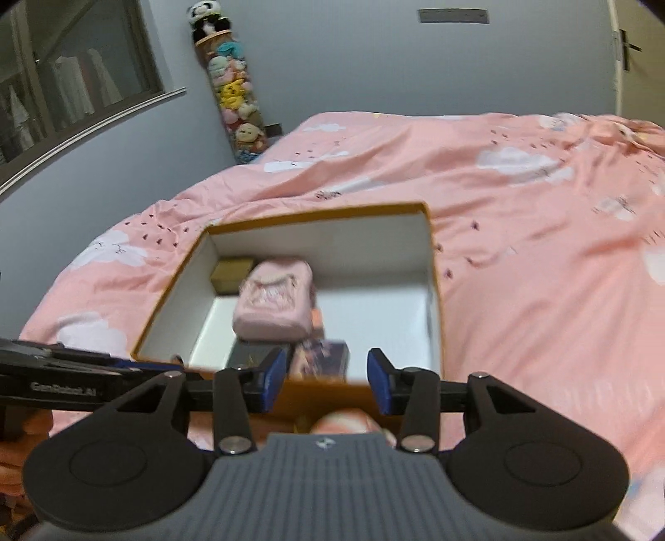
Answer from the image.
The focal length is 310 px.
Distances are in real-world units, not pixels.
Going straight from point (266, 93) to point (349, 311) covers 80.0 inches.
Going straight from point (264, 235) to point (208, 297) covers 4.7 inches.
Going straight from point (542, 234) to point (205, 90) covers 84.4 inches.
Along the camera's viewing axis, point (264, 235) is 16.0 inches out.
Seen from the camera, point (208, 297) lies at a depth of 16.4 inches.
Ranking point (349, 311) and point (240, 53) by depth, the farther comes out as point (240, 53).
